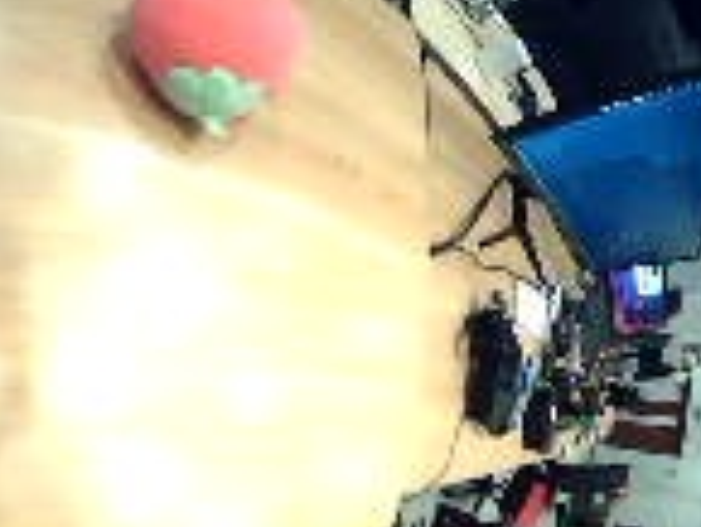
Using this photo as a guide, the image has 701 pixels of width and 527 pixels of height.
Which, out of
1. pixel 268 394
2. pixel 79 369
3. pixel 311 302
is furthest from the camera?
pixel 311 302

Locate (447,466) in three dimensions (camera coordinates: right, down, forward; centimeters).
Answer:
(18.0, 33.0, 56.2)

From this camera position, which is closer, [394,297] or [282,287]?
[282,287]

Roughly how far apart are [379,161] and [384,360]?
22.0 centimetres

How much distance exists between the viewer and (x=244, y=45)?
0.211 meters

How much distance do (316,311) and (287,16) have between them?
0.241 m

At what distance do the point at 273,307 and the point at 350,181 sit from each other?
165 mm

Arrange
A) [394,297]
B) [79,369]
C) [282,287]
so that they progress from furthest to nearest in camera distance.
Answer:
[394,297] > [282,287] > [79,369]

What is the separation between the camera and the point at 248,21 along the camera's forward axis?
21.0cm

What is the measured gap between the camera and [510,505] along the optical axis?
1763mm

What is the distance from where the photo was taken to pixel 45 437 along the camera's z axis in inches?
5.78

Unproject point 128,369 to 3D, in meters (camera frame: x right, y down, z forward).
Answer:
(-0.139, 0.065, 0.194)

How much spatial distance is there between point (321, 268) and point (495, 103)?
818 mm

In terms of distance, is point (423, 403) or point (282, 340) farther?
point (423, 403)

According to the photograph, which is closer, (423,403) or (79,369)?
(79,369)

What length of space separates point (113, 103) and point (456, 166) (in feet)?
1.941

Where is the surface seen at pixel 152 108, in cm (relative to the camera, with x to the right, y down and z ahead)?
(-13.7, -12.1, 23.6)

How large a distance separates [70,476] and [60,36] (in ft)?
1.023

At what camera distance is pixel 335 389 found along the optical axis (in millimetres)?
325

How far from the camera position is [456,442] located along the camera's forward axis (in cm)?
59.0

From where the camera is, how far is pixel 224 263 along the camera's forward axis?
26.0 cm

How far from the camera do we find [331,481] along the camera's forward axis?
0.308m

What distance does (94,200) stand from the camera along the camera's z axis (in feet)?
0.644
